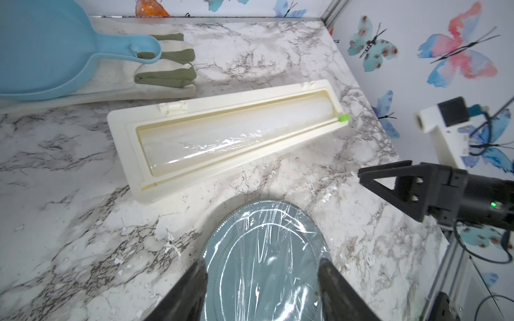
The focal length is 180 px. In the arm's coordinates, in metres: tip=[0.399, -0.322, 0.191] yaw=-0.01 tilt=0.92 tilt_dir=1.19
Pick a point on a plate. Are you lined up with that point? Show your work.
Plate: at (222, 250)
Where the gripper would land if lowered straight down: (204, 249)
Error right in the image ~ 0.025 m
Error up in the image ~ -0.002 m
Image right, in the arm's axes = (cos(yaw), sin(yaw)) = (cos(-0.01), sin(-0.01)) = (1.000, -0.010)
Image up, in the arm's axes = (-sin(yaw), cos(yaw)) = (0.010, 1.000)
Move = error right * image right + error up * image up = 0.025 * (1.000, -0.010) + (-0.002) * (0.010, 1.000) = (0.025, -0.002) m
Goal = tip + move = (0.399, -0.322) + (0.025, -0.002) = (0.424, -0.324) m
Distance to move = sqrt(0.025**2 + (-0.002)**2) = 0.025 m
Lined up (within 0.02 m)? 0.025 >= 0.02, so no
